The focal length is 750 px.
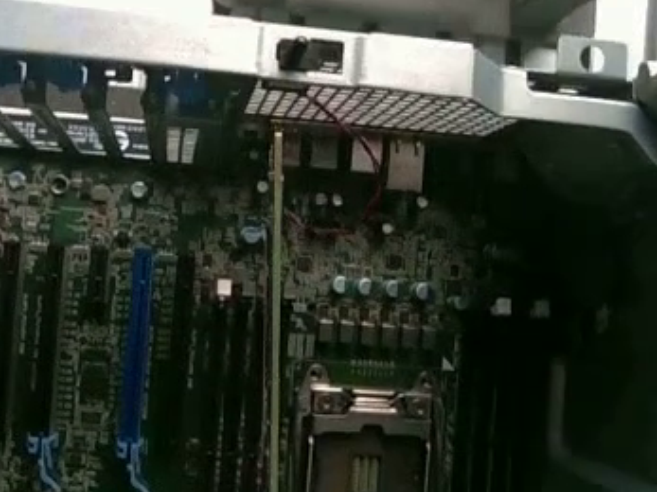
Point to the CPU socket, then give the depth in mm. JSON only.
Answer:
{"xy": [362, 460], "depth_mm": 367}

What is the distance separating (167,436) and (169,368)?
3.3 cm

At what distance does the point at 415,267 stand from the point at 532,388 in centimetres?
8.6

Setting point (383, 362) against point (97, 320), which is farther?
point (383, 362)

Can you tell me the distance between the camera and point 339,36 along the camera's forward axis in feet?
0.733

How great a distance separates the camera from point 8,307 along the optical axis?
336 millimetres

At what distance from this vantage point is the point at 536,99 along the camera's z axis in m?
0.252

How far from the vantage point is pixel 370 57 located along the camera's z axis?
0.736 feet

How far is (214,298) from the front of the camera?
35.7 cm

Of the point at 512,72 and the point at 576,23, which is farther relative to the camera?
the point at 576,23

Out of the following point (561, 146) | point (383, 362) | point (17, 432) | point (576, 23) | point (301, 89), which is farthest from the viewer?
point (576, 23)

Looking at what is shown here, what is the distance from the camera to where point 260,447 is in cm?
35.7

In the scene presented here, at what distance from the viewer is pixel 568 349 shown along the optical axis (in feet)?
1.247

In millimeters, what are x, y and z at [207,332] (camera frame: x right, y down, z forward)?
(-59, 42, 356)

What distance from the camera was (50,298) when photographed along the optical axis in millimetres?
342

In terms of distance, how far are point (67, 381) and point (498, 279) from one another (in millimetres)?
219

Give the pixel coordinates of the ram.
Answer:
(277,326)

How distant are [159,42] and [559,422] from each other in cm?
28.0

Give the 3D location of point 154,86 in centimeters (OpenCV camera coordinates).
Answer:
(-5.9, -5.4, 24.8)
